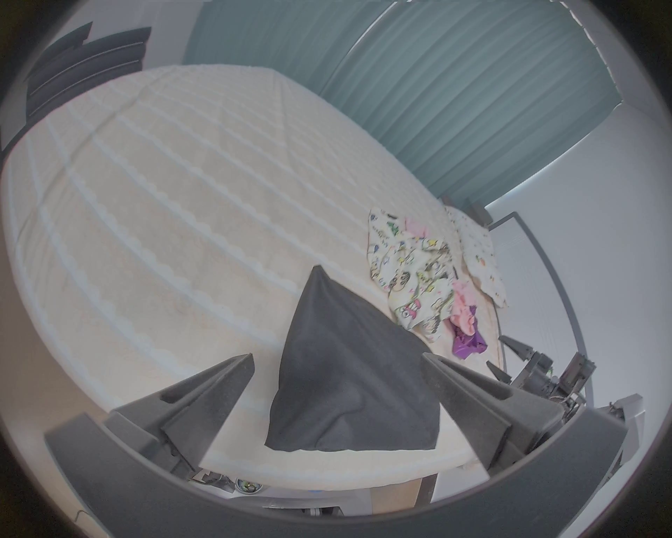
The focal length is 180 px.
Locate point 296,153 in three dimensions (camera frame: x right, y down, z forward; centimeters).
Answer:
(-9.3, -28.8, 40.2)

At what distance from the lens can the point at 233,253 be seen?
8.72 inches

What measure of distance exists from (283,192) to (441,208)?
3.748 feet

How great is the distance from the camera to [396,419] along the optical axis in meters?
0.22

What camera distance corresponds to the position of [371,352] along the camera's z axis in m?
0.25

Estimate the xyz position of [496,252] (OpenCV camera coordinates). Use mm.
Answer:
(1139, -121, 1018)

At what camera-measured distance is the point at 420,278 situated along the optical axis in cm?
35.3

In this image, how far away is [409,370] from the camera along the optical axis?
0.914 feet

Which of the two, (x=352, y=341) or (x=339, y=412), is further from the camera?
(x=352, y=341)

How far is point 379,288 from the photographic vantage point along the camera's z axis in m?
0.36

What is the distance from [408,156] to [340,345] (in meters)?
1.58

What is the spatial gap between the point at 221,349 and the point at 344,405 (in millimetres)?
159

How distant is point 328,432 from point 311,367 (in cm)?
8.2

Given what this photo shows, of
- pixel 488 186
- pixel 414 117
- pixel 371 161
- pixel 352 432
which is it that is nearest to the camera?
pixel 352 432

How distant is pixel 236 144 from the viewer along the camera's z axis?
30.2 cm

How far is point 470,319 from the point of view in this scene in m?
0.43

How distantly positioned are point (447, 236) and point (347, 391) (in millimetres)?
901

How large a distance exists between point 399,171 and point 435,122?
26.93 inches

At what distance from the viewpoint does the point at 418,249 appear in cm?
39.9

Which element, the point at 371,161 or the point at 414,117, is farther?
the point at 414,117

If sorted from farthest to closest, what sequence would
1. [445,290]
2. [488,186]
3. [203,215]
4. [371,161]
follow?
[488,186]
[371,161]
[445,290]
[203,215]

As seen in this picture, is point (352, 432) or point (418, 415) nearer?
point (352, 432)

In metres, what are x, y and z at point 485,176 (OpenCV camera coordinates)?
(1.294, -0.796, 1.164)
